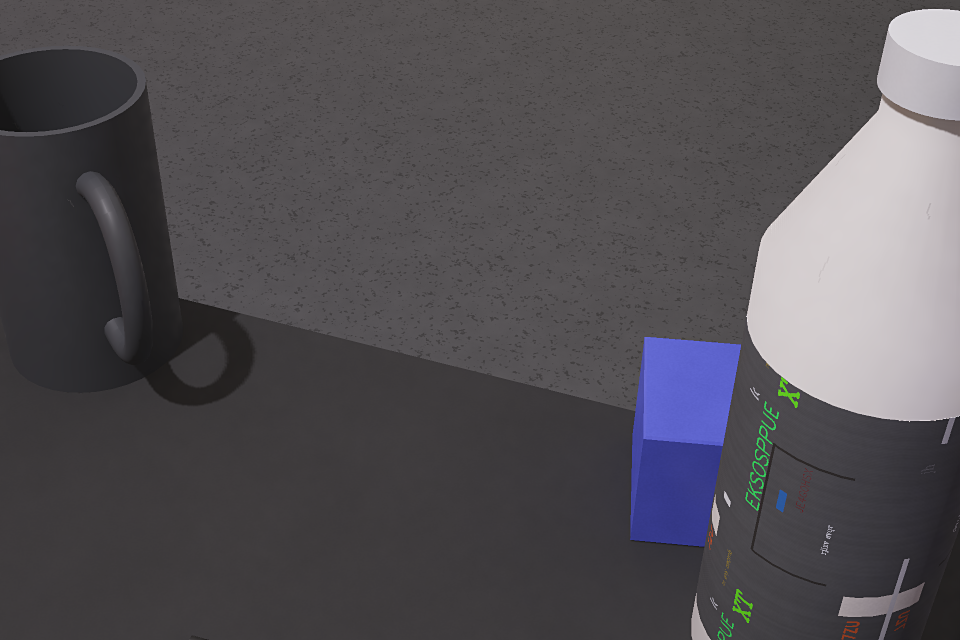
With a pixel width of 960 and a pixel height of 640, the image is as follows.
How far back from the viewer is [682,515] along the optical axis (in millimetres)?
445

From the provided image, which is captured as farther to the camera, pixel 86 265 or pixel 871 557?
pixel 86 265

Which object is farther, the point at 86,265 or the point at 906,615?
the point at 86,265

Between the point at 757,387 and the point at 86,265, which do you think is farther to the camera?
the point at 86,265

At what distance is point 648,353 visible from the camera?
0.460 meters

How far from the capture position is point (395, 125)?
214.5 cm

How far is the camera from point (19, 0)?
2.500 metres

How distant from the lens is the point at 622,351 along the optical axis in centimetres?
168.9

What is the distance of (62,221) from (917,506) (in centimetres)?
30.2

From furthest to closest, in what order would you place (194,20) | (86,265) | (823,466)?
(194,20) → (86,265) → (823,466)

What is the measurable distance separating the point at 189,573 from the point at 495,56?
1996 millimetres

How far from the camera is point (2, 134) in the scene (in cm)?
44.3

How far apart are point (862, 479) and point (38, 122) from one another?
13.49 inches

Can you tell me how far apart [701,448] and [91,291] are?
23.0 centimetres

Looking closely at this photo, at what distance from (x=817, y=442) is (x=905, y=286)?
0.163ft

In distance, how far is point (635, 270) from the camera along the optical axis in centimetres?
183.3

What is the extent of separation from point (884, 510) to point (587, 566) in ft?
0.435

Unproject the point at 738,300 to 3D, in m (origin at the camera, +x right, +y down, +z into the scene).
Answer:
(0.352, -0.027, 1.782)

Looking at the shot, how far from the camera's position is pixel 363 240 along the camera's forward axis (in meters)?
1.878

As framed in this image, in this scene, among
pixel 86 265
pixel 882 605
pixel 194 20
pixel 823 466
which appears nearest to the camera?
pixel 823 466

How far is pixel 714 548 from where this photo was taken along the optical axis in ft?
1.278

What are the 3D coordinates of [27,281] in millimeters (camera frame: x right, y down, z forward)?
(-167, -14, 481)

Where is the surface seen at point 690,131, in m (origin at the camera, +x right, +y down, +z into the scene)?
(0.346, -0.310, 2.149)
